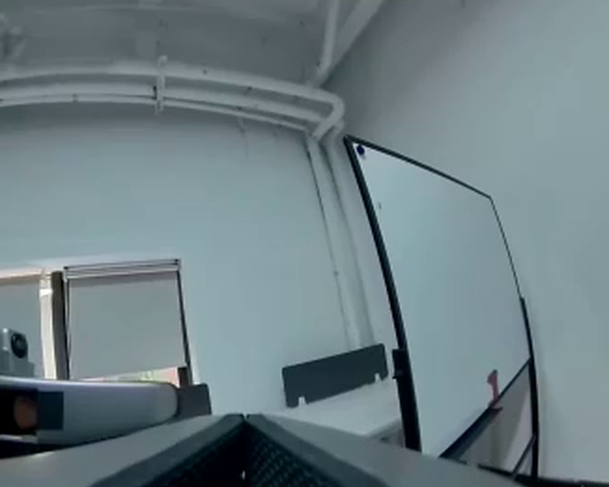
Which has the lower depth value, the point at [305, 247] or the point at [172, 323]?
the point at [172, 323]

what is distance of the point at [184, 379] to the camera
1.47 meters

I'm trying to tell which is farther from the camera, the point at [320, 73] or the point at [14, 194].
the point at [320, 73]

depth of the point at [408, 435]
0.56 meters

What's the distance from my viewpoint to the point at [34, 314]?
1.09 meters

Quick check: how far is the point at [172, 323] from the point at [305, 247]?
1.04 meters

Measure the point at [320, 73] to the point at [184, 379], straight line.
2.33 meters

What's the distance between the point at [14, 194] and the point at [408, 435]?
2.19 meters

